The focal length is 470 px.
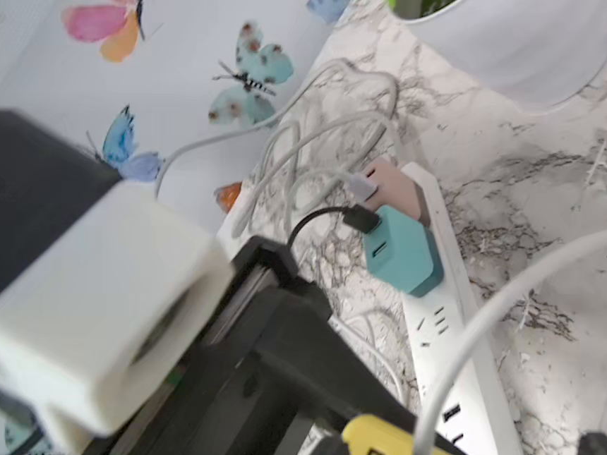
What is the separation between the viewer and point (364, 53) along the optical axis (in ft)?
1.908

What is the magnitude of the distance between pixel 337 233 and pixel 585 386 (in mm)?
284

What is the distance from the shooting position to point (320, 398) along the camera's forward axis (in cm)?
14.3

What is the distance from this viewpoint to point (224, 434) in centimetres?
13.7

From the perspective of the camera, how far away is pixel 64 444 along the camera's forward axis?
0.355 ft

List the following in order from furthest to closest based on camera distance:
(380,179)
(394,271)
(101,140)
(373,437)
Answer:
(101,140)
(380,179)
(394,271)
(373,437)

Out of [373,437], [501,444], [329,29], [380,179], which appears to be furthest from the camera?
[329,29]

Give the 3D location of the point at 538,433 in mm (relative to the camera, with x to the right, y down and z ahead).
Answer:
(119, 100, 227)

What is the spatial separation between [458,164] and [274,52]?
47.4cm

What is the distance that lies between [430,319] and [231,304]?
167 mm

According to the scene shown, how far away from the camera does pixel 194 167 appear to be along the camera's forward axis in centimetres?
75.9

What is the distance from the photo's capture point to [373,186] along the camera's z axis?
0.302 m

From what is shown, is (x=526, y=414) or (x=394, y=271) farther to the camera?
(x=394, y=271)

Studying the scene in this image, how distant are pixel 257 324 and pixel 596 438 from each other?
0.302ft

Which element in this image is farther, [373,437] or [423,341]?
[423,341]

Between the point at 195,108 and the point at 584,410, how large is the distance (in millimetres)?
650

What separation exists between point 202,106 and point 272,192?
0.198 meters

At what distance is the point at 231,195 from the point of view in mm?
791

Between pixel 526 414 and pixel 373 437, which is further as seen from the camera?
pixel 526 414

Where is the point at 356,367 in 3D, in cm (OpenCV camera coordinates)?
(1.6, 3.7, 13.8)

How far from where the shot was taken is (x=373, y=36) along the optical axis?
0.583m

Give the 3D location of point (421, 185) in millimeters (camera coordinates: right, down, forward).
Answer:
(87, -29, 343)

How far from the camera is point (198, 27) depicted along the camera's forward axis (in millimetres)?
713
